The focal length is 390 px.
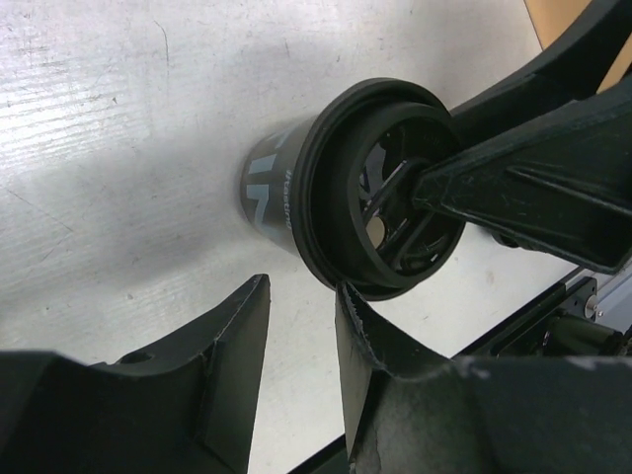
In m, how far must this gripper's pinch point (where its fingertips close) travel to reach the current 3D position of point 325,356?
0.15

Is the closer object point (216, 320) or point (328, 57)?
point (216, 320)

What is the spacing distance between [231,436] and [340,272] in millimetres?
78

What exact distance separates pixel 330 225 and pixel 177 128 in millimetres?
111

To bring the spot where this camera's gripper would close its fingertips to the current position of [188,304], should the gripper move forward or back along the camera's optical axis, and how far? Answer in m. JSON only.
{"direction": "forward", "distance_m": 0.070}

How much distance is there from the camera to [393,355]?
0.249 feet

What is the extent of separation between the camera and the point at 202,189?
0.21 m

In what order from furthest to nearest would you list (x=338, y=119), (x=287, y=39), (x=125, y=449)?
1. (x=287, y=39)
2. (x=338, y=119)
3. (x=125, y=449)

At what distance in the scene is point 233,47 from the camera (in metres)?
0.21

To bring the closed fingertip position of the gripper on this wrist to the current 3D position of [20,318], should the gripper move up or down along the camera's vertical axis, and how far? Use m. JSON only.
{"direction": "down", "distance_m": 0.019}

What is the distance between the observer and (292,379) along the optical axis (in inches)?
10.55

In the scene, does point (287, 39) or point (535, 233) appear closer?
point (535, 233)

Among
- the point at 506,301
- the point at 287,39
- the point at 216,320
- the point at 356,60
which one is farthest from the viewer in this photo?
the point at 506,301

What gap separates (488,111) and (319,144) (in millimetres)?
92

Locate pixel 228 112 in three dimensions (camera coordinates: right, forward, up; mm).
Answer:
(-47, 212, 71)

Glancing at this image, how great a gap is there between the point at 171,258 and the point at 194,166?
0.05m

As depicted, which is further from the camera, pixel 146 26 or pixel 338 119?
pixel 146 26

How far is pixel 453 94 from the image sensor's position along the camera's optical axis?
0.971ft

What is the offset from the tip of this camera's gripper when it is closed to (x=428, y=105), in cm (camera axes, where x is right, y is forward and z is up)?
(5.1, 0.5, 7.2)

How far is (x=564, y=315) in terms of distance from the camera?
422 mm

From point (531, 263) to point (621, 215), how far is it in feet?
0.94

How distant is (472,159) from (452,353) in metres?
0.26

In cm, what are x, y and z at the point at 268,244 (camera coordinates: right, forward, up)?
(-2.8, 23.9, -0.2)

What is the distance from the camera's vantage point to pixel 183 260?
0.702 feet

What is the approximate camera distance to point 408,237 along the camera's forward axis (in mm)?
156

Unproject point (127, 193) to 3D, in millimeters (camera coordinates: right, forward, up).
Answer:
(-93, 194, 24)

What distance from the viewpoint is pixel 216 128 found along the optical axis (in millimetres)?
211
